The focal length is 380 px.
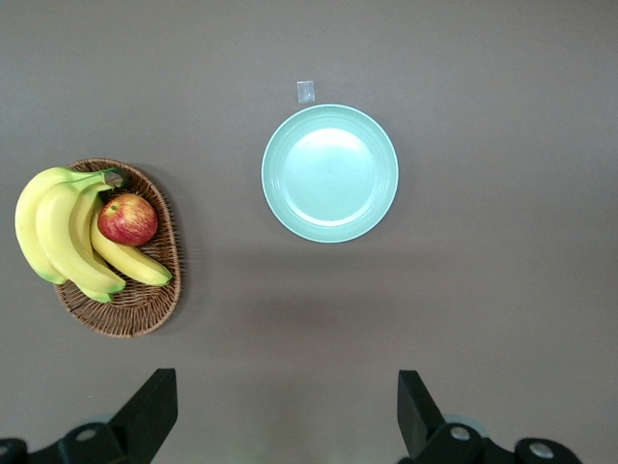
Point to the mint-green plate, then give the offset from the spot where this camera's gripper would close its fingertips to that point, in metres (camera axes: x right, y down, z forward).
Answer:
(328, 172), offset (0.035, -0.157, 0.392)

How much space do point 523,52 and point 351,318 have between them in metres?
0.459

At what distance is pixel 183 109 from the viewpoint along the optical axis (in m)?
0.553

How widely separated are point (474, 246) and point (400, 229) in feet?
0.382

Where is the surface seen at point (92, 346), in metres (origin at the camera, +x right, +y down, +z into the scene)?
(-0.373, 0.187, 0.629)

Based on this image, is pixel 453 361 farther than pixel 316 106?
Yes

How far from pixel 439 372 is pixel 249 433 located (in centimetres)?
34.0

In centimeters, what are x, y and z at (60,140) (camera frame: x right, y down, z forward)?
(-38.7, -14.7, 57.1)

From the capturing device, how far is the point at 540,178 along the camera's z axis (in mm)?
547

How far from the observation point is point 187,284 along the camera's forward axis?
602mm

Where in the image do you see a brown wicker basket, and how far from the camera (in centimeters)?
(145, 301), 60.3 centimeters

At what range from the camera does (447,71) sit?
0.527 metres

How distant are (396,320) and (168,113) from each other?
1.550 feet

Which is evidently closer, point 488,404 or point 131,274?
point 131,274

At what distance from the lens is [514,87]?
527 mm

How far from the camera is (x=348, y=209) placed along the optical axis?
0.563 metres

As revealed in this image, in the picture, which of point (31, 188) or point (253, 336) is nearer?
point (31, 188)

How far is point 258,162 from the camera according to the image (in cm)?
56.2

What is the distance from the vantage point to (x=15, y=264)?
2.000 ft
